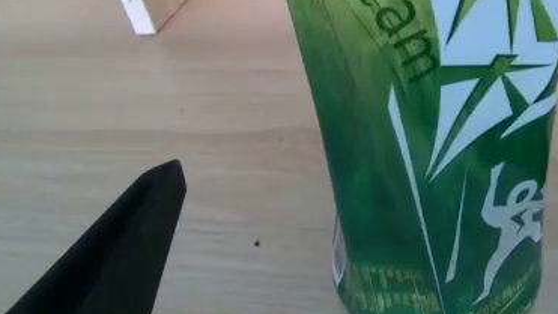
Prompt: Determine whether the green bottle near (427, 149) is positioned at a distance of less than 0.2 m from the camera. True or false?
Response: true

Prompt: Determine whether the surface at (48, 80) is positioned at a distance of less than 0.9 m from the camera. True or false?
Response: true

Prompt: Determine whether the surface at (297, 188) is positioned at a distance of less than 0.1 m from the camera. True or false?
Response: false

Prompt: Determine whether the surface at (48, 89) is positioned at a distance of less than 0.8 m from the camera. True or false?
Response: true

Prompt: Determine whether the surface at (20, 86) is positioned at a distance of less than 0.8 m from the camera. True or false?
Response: true

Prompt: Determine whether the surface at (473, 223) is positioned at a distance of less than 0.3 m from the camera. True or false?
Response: true

